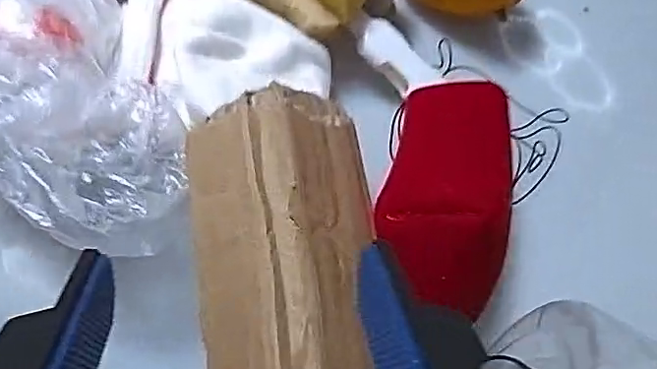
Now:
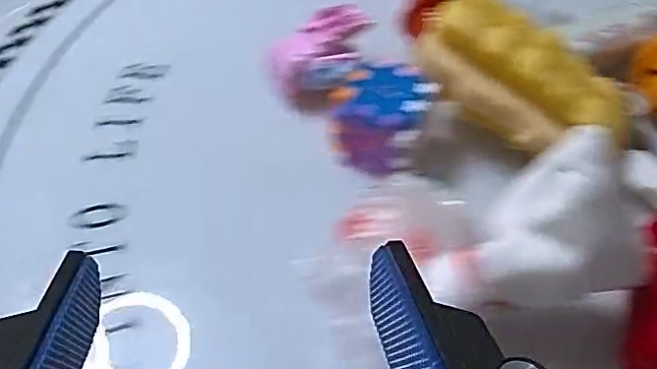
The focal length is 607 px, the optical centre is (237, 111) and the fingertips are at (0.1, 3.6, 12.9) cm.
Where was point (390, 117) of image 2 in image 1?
out of view
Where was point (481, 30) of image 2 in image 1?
out of view
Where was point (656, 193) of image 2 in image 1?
[396, 72]
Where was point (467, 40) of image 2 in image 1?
out of view
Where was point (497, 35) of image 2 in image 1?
out of view
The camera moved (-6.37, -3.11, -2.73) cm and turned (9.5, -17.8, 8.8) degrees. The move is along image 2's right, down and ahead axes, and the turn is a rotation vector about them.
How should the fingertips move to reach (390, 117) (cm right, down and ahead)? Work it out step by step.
In image 1: out of view, so can't triangulate
Depth ~ 25.2 cm
Right of the camera ~ 6.5 cm
Down from the camera ~ 0.3 cm
From the fingertips = (right, down, depth) - fingertips = (6.5, 0.3, 25.2) - (0.1, 3.6, 12.9) = (6.4, -3.3, 12.3) cm
Between the fingers? no
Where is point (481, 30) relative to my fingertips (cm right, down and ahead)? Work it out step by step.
In image 1: out of view, so can't triangulate
Depth ~ 24.5 cm
Right of the camera ~ 10.5 cm
Down from the camera ~ -3.5 cm
From the fingertips = (right, down, depth) - fingertips = (10.5, -3.5, 24.5) - (0.1, 3.6, 12.9) = (10.4, -7.1, 11.6) cm
Between the fingers? no
